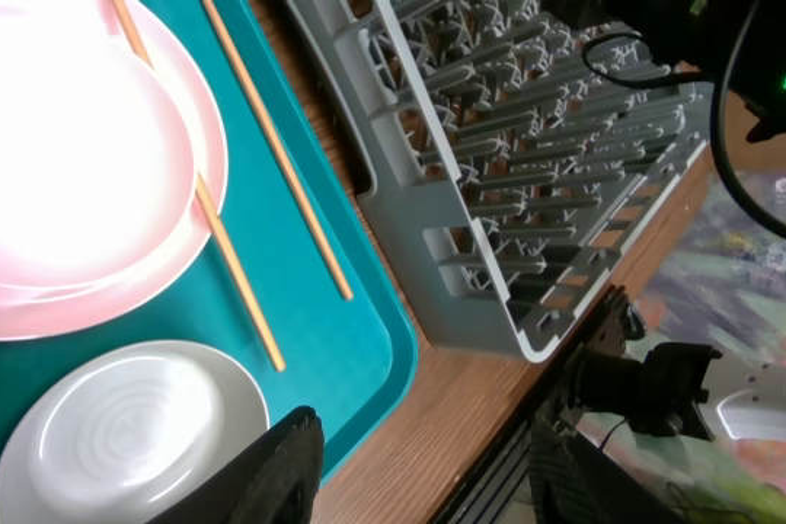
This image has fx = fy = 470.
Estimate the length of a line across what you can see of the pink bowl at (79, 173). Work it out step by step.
Real span: about 11.6 cm
Edge pixels: (78, 40), (78, 290)
Span in pixels = 290 - 40 = 250 px
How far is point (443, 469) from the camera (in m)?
0.43
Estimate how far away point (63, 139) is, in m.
0.24
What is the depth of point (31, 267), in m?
0.22
